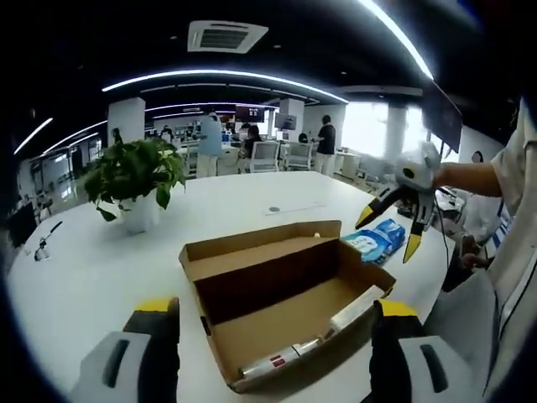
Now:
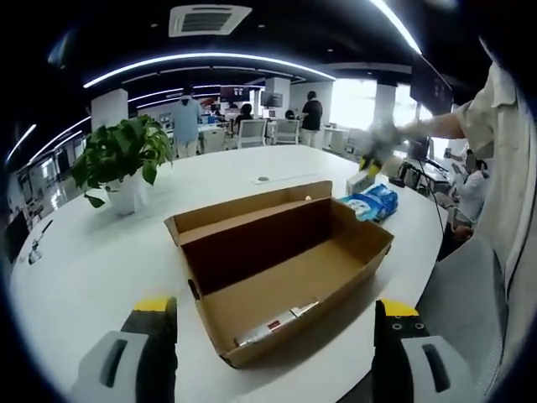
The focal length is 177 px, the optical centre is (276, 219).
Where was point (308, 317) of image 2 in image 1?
[309, 355]
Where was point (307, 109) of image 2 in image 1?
[323, 134]
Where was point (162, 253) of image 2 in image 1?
[172, 279]
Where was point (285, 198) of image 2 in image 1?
[294, 233]
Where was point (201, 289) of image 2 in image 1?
[212, 321]
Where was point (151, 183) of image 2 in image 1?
[164, 207]
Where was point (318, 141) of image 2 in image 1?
[330, 165]
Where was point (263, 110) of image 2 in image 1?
[277, 132]
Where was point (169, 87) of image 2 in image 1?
[186, 101]
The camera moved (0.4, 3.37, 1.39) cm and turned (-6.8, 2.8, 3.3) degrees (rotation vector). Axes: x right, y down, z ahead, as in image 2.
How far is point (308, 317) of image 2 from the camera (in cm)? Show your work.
Match in image 1: (309, 355)
Lens distortion: too large to triangulate
Depth by eye: about 16.7 cm
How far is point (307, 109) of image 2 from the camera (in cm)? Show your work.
Match in image 1: (323, 134)
Lens distortion: too large to triangulate
Depth by eye: about 305.5 cm
